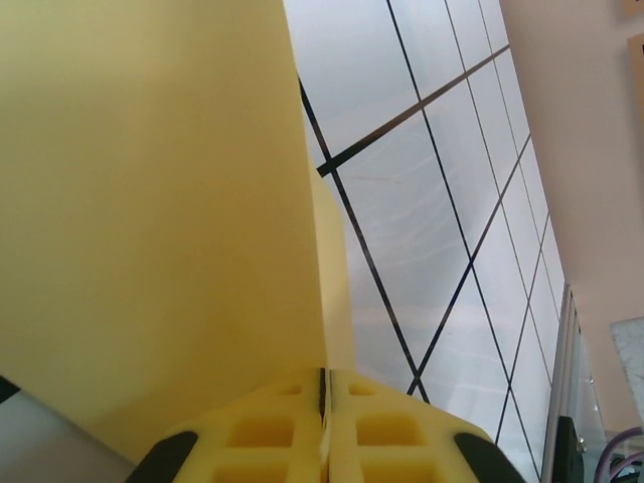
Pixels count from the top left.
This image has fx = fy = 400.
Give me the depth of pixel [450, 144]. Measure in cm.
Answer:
It's roughly 24.4cm from the lens.
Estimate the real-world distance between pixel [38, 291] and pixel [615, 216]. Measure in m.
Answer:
Around 0.582m, point to point.
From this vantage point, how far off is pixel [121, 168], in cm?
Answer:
Maybe 8.3cm.
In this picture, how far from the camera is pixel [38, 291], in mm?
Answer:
The depth is 69mm.
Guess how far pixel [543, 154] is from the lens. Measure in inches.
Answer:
I'd say 18.9in.
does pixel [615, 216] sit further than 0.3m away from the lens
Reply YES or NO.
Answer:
YES
